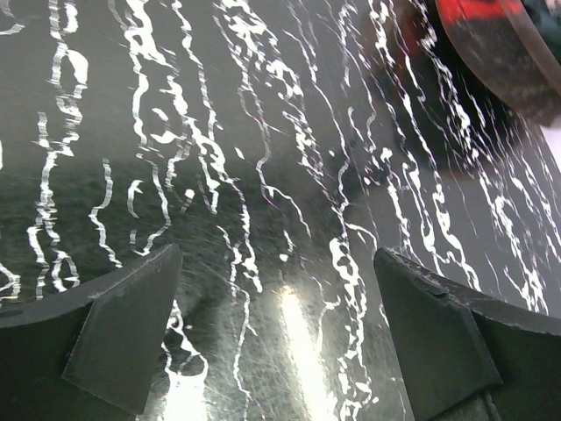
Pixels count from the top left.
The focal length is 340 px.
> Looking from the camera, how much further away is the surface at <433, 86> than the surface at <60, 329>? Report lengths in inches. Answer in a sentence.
Relative to the surface at <60, 329>, the surface at <433, 86> is further back by 16.5 in.
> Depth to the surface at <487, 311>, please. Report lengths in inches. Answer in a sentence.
Relative to the camera, the surface at <487, 311> sits at a depth of 3.2 in.
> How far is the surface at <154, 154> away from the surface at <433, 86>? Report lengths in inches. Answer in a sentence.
The Euclidean distance from the surface at <154, 154> to the surface at <433, 86> measures 16.5 in.
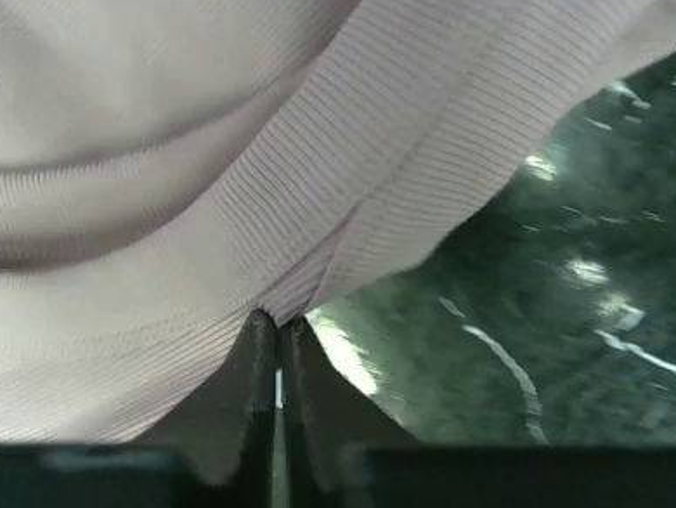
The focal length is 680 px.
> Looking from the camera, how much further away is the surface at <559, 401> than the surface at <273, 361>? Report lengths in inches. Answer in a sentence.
Relative to the surface at <273, 361>, the surface at <559, 401> is further back by 2.6 in.
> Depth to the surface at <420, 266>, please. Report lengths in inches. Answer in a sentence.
Relative to the camera, the surface at <420, 266> sits at a depth of 6.7 in.
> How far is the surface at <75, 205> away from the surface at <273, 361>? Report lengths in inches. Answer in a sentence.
The Euclidean distance from the surface at <75, 205> to the surface at <273, 361> measures 3.0 in.
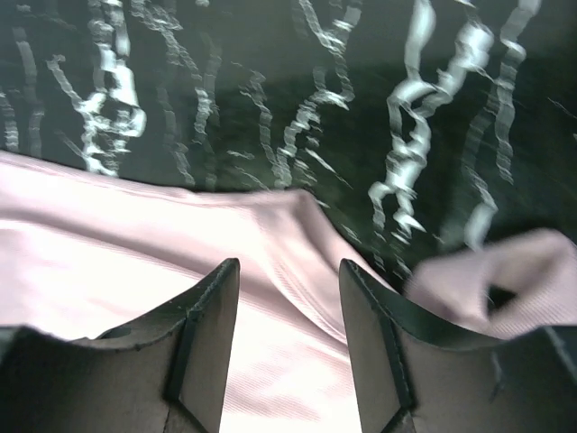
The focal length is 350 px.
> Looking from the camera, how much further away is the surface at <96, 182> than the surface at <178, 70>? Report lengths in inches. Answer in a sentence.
Relative to the surface at <178, 70>, the surface at <96, 182> is further back by 1.5 in.
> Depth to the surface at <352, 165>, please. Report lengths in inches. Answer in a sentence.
Relative to the camera, the surface at <352, 165> sits at a depth of 8.1 in.
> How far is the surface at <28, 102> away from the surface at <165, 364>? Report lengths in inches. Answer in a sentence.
The Euclidean distance from the surface at <28, 102> to the surface at <165, 364> measures 12.0 in.
